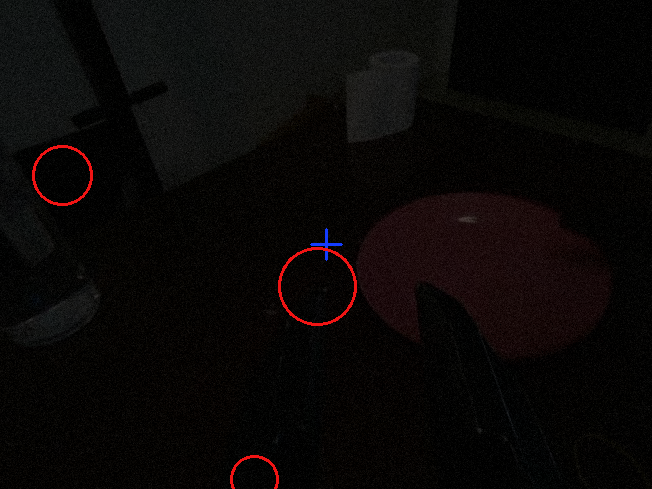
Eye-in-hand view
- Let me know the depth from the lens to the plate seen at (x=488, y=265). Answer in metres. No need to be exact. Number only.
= 0.39
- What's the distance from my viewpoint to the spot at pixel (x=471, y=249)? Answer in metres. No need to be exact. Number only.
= 0.41
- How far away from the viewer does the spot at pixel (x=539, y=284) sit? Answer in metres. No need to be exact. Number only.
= 0.36
